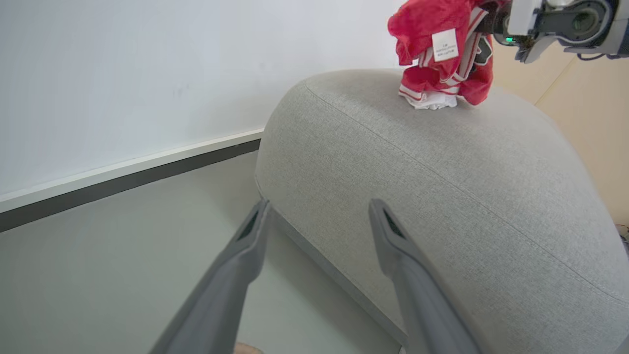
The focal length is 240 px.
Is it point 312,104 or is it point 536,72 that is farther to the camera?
point 536,72

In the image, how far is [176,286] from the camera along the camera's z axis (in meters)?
0.378

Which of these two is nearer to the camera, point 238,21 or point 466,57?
point 466,57

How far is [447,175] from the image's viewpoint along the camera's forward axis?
278 mm

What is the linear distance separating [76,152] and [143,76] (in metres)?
0.163

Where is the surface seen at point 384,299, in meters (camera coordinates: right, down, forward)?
(0.106, 0.187, 0.349)

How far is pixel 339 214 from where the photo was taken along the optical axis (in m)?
0.347

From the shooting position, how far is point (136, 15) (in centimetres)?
33.2

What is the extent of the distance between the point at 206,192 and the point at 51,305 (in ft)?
0.952

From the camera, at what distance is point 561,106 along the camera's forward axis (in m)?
1.027

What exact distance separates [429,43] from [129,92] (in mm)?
455

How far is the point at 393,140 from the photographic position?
0.304 meters

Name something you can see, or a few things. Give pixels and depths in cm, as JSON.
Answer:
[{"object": "seat", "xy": [443, 172], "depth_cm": 28.0}, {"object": "red garment", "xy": [417, 19], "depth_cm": 28.3}, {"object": "dark baseboard", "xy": [128, 177], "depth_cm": 46.6}]

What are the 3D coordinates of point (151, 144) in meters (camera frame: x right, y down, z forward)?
(-0.316, -0.052, 0.472)

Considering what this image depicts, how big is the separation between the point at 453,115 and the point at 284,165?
0.880 ft

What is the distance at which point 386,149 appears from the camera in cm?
30.2

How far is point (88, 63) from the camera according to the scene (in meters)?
0.322

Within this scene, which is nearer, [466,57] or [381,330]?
[466,57]
